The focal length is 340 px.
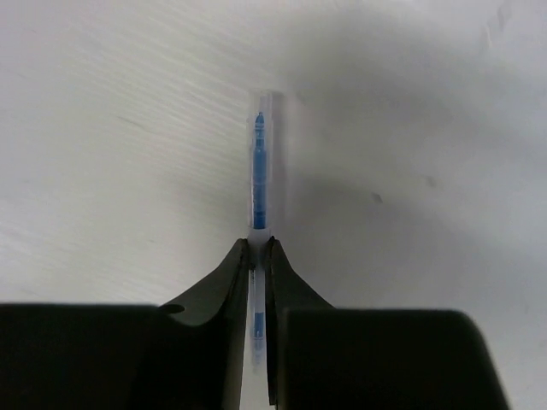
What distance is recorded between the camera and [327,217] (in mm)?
147

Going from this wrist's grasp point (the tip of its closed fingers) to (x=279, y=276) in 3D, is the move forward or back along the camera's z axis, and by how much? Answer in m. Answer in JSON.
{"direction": "back", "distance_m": 0.050}

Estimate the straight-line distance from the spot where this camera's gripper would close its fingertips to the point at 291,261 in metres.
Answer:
0.021

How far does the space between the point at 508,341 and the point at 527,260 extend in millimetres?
53

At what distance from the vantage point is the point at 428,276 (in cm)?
15.6

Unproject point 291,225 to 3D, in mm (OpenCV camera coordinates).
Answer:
(8, 7, 151)

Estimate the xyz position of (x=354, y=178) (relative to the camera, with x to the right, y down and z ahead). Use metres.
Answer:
(0.033, -0.013, 0.136)

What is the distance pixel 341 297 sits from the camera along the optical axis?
169 millimetres

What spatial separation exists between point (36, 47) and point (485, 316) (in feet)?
0.752

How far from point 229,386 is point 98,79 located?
0.120m

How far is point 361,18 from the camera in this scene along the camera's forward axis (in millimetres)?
108

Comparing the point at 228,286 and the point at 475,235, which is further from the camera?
the point at 475,235

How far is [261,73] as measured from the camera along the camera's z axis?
12.0 centimetres

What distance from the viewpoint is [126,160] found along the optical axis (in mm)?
145

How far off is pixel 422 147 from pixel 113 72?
0.121 m

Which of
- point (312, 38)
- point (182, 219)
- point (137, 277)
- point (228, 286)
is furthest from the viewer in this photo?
point (137, 277)

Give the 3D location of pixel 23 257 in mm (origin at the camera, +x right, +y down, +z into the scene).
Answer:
(-139, 26, 184)

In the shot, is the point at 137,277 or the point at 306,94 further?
the point at 137,277

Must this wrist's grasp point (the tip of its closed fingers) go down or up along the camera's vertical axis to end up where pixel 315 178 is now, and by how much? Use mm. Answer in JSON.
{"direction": "up", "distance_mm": 29}

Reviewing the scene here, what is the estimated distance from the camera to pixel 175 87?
12.7cm

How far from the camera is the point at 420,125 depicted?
4.83 inches

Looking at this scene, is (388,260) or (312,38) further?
(388,260)

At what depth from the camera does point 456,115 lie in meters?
0.119

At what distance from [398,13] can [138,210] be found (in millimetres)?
133

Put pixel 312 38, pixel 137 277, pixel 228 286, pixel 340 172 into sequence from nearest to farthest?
pixel 228 286 < pixel 312 38 < pixel 340 172 < pixel 137 277

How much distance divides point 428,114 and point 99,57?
12.4 centimetres

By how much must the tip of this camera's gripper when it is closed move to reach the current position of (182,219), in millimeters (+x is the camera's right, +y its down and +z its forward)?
(-37, -12, 8)
